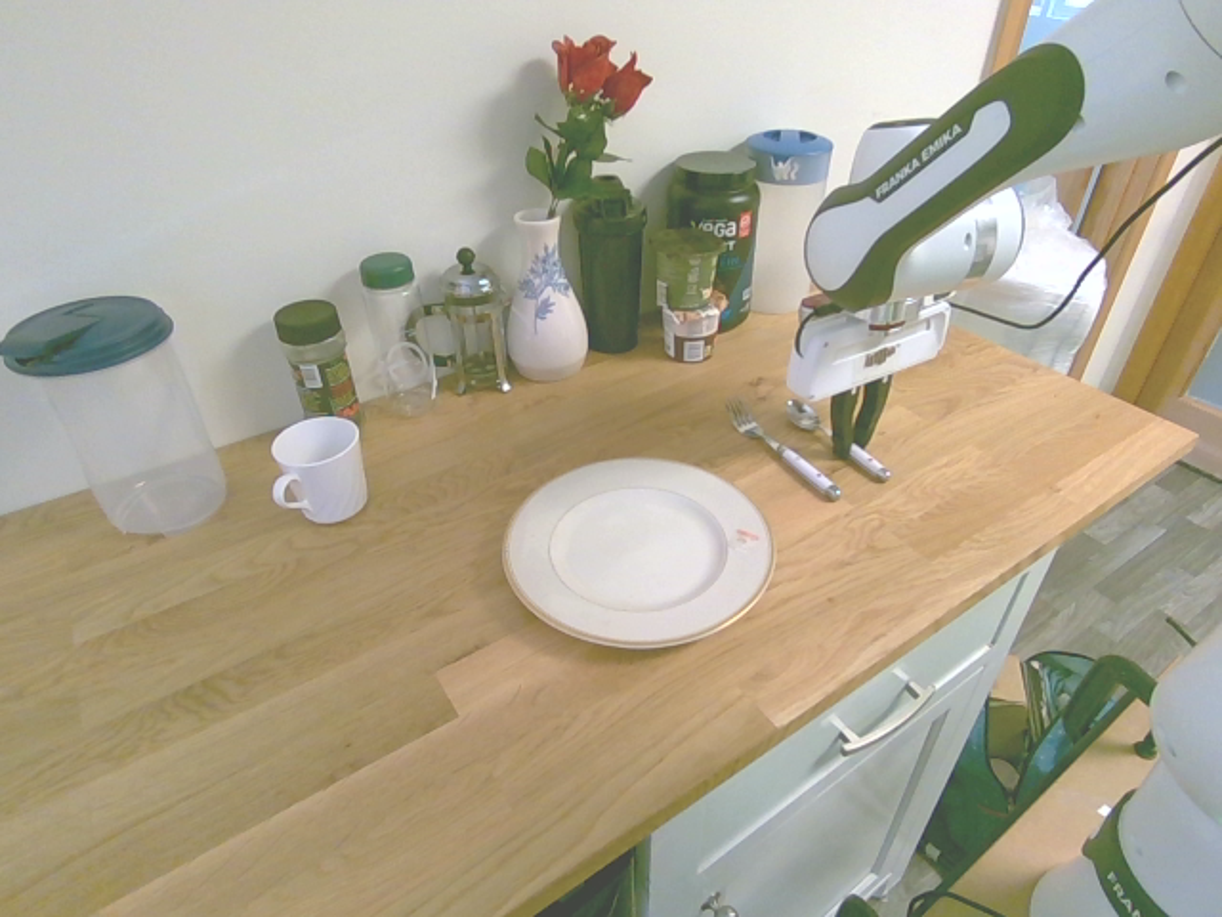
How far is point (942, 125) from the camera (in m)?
0.483
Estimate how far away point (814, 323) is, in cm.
72.2
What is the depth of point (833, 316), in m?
0.731
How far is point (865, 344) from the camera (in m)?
0.755
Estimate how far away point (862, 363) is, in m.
0.762
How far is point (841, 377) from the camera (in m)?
0.756
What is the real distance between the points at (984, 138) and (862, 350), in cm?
31.2
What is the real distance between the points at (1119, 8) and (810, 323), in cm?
34.7
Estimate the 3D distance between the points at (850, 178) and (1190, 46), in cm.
32.1
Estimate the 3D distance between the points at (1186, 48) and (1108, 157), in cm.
7.0
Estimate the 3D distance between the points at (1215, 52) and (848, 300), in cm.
26.4
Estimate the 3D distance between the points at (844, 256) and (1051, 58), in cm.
18.5
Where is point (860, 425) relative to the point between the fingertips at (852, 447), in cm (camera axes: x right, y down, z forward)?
0.8, -2.6, -0.3
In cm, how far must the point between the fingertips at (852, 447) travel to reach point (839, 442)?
3.0
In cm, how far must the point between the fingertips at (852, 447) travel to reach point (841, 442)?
3.2
